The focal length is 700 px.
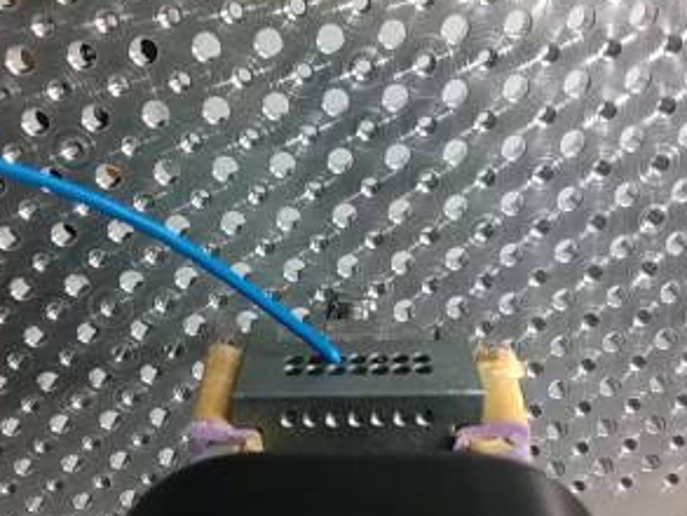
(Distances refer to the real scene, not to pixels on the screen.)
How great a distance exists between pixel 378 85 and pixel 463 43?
0.030 m

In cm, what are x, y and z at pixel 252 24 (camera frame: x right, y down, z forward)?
(-2.9, -7.5, 22.8)

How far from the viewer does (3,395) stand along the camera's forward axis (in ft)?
0.917

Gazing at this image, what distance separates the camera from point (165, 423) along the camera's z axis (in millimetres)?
286

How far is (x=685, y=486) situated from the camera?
1.000 ft

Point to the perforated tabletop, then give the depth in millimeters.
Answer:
(580, 144), 245 millimeters

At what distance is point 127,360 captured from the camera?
0.275 m

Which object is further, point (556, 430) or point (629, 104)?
point (556, 430)

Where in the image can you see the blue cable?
[83, 193]

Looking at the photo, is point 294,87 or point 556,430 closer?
point 294,87

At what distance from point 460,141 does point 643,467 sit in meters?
0.167

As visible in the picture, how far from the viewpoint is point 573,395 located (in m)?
0.284

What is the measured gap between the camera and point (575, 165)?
0.248m

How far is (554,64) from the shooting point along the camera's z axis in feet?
0.772

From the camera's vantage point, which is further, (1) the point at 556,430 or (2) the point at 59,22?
(1) the point at 556,430

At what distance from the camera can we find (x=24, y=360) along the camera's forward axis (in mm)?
276

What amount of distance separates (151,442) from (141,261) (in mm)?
80

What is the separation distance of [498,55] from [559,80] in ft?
0.075

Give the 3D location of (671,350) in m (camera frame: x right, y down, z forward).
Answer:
(0.129, 0.037, 0.277)
